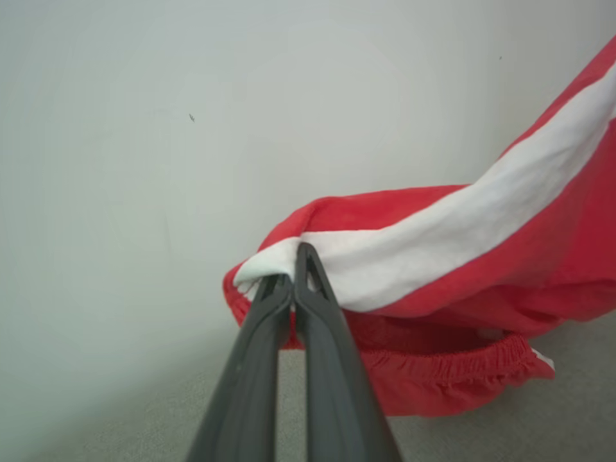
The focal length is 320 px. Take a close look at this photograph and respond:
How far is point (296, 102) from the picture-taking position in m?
0.410

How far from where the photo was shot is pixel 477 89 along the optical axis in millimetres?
568

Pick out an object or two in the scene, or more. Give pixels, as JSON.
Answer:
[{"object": "white band", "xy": [287, 263]}]

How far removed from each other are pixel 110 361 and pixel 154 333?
0.057 m

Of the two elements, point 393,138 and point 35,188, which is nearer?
point 35,188

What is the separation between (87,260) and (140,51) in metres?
0.227

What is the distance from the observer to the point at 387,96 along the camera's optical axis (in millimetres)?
490

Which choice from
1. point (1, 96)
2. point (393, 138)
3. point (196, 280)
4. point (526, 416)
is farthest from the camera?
point (393, 138)

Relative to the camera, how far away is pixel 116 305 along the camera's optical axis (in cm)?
34.9

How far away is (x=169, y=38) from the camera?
31.4cm

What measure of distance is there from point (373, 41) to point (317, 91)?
11.9 cm

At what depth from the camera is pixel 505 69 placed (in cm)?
58.4

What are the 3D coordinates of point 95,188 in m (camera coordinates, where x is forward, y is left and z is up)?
(0.311, 0.221, 0.044)

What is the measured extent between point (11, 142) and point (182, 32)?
20.1 centimetres

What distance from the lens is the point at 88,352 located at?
0.345 meters

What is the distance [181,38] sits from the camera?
0.320 metres

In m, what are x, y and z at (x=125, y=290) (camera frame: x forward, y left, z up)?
(0.350, 0.210, -0.069)

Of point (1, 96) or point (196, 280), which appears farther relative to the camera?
point (196, 280)
